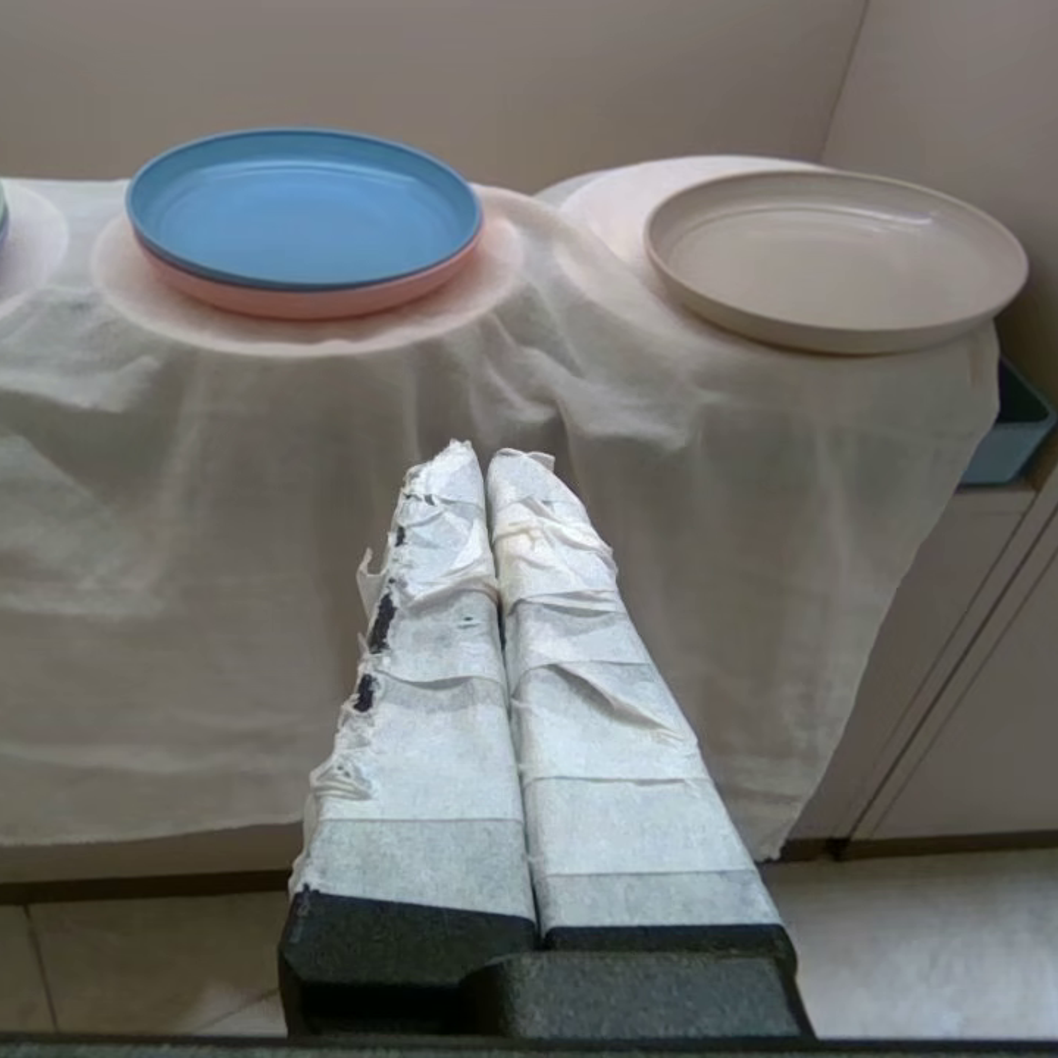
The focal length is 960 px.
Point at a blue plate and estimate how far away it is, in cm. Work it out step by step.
Location: (268, 207)
Edges: (128, 210), (479, 210)
Size in pixels = 479 − 128 = 351 px
Real size ≈ 19.8 cm
Depth = focal length × real size ÷ size in pixels = 960 × 19.8 ÷ 351 = 54.2 cm
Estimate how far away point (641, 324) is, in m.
0.506
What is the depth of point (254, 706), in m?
0.505
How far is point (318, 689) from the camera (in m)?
0.516
